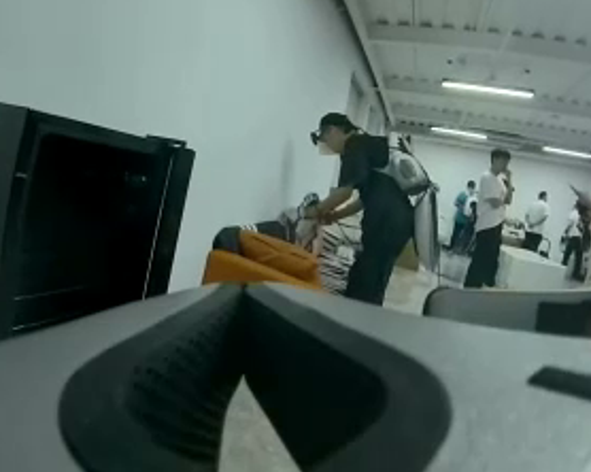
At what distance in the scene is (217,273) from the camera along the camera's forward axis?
171.2 cm

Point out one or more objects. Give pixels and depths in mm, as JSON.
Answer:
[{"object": "fridge", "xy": [60, 220], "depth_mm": 770}]

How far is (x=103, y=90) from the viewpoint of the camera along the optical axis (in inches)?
32.68

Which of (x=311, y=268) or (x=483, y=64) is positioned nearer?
(x=311, y=268)

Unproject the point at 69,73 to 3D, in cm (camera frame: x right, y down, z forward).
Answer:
(-66.0, -43.9, 70.2)

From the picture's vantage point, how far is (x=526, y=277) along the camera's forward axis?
144.21 inches

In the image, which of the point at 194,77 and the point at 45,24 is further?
the point at 194,77

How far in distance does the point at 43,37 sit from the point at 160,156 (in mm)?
496

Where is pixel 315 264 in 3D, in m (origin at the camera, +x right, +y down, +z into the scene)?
(0.098, 0.140, 1.610)

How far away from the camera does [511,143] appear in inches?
192.97

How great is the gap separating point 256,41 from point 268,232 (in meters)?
1.257

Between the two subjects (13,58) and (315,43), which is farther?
(315,43)

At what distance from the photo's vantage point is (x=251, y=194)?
6.591 ft

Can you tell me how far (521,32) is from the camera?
99.72 inches

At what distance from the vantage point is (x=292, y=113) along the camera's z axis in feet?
7.256

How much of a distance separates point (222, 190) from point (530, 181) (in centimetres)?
565.8

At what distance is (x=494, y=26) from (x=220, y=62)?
116.80 inches

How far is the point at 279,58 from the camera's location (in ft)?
5.937
